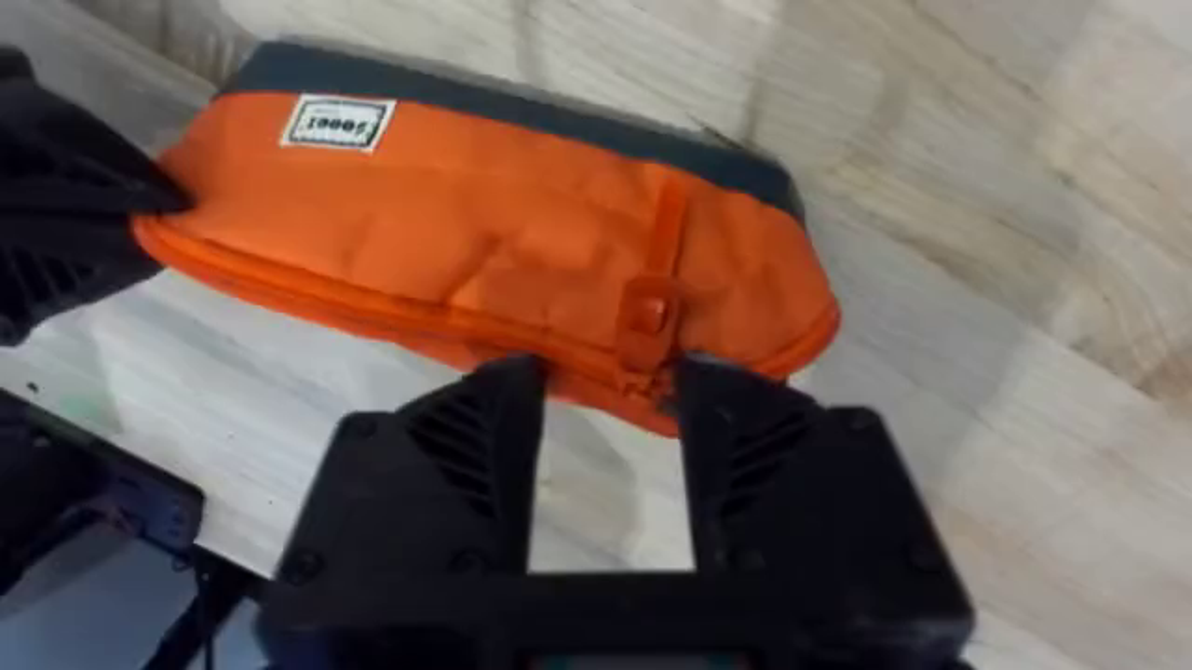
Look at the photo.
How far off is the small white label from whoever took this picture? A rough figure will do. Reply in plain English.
That's 9 in.

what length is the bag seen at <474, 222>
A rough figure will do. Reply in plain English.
About 9 in, I think.

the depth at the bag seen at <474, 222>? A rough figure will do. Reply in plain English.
The depth is 8 in.

